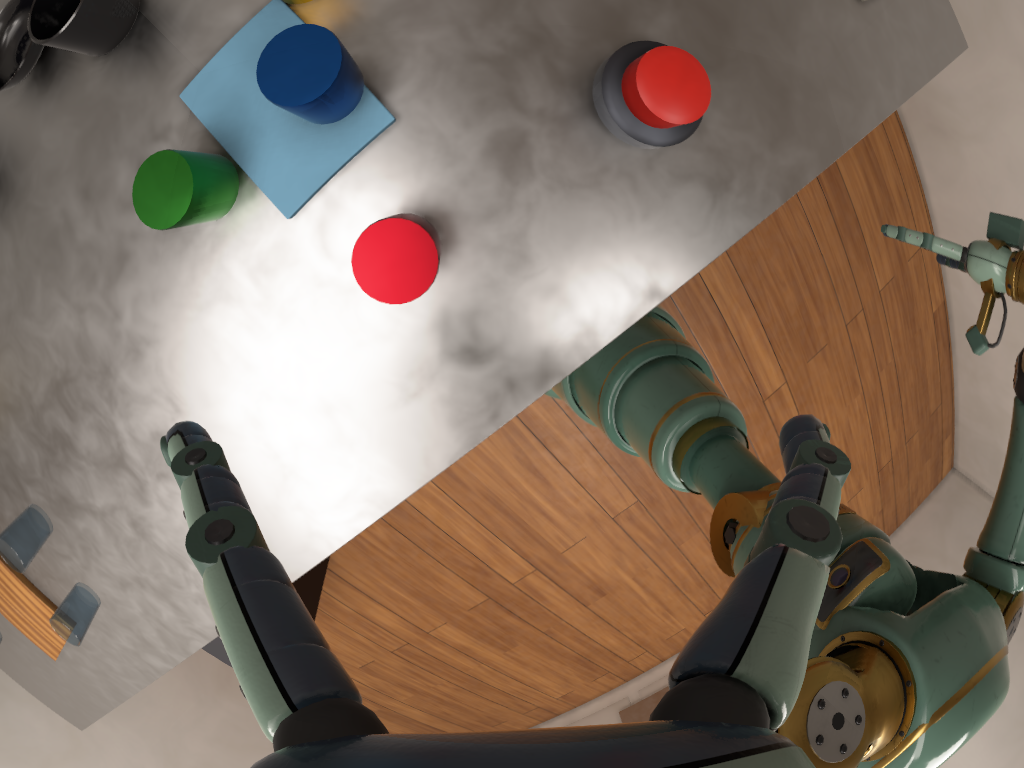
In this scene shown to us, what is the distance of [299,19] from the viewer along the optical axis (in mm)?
282

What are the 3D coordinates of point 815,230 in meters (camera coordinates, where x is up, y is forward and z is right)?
(0.578, 1.399, 1.144)

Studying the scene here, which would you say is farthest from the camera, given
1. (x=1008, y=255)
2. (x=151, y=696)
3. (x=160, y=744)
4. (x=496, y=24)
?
(x=151, y=696)

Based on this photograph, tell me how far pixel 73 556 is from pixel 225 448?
0.466 m

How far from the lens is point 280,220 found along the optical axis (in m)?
0.364

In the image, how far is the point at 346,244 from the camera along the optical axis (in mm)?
384

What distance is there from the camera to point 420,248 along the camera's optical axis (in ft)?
1.033

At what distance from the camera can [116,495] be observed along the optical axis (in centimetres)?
44.6

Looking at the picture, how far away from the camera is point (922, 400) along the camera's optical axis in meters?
1.859

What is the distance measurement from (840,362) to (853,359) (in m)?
0.092

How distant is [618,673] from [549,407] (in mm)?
1900

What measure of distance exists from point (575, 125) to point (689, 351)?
51.0 centimetres

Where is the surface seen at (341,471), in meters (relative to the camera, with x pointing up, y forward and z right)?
(-0.096, 0.473, -0.187)

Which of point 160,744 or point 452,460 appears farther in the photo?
point 160,744

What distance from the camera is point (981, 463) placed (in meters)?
1.857

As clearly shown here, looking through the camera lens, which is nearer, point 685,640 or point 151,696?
point 151,696

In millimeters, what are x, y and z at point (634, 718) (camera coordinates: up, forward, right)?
(-1967, 2132, 720)

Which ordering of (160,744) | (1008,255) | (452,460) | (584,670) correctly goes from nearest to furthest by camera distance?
1. (1008,255)
2. (452,460)
3. (160,744)
4. (584,670)

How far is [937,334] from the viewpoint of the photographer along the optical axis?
1699mm

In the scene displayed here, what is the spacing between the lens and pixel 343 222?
0.375m

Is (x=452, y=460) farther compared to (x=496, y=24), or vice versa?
(x=452, y=460)

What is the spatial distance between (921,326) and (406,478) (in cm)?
251.6

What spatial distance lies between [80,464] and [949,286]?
3108 millimetres
